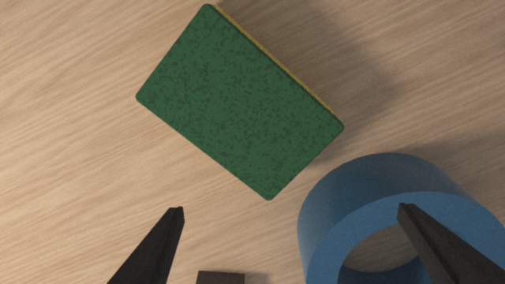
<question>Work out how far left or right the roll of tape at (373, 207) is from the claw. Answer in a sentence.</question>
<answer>Laterally, the roll of tape lies away from the gripper tips by 0.048 m to the right.</answer>
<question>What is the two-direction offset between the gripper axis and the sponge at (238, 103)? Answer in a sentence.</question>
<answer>To face the sponge at (238, 103) head-on, the hand should translate 0.019 m to the left and 0.014 m up.</answer>
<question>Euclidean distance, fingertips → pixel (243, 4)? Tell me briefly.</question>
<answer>Right now, pixel (243, 4) is 0.120 m from the gripper tips.</answer>
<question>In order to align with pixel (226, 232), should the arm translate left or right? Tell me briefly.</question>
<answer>Pixel (226, 232) lies to the gripper's left.</answer>
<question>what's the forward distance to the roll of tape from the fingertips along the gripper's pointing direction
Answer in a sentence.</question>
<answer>Looking down the gripper's axis, the fingertips are behind the roll of tape by 0.051 m.</answer>
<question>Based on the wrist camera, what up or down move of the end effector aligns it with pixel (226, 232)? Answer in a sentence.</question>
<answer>In the wrist view, the vertical jog that puts the tool tip in line with pixel (226, 232) is 0.086 m down.</answer>
